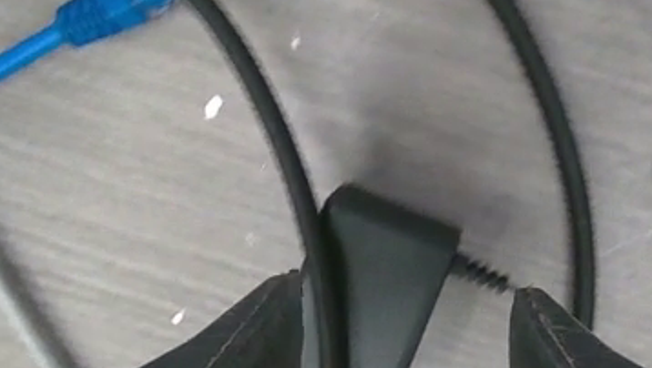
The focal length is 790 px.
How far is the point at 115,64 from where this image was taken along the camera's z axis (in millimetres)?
225

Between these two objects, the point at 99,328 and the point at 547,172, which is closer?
the point at 547,172

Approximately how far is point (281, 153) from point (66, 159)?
0.076 meters

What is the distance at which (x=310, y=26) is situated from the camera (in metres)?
0.211

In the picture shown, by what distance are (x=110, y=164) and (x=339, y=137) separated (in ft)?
0.219

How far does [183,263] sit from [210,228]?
0.014 meters

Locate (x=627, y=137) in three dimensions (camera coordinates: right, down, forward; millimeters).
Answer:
(78, -12, 197)

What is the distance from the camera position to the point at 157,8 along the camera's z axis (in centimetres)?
21.2

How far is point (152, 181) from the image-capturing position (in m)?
0.229

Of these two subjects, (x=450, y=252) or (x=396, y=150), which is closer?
(x=450, y=252)

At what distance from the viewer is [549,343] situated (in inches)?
4.17

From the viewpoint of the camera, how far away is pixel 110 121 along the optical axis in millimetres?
228

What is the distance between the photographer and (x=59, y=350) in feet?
0.805

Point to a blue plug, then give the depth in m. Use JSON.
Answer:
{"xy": [113, 0], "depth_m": 0.208}

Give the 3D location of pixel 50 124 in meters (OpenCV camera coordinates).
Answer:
(-0.077, -0.016, 0.233)

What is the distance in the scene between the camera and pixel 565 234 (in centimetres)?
20.5

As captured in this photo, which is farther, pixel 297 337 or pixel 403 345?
pixel 403 345

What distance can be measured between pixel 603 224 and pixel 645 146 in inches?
0.91

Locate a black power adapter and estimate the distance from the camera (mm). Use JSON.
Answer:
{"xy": [383, 292], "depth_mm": 192}
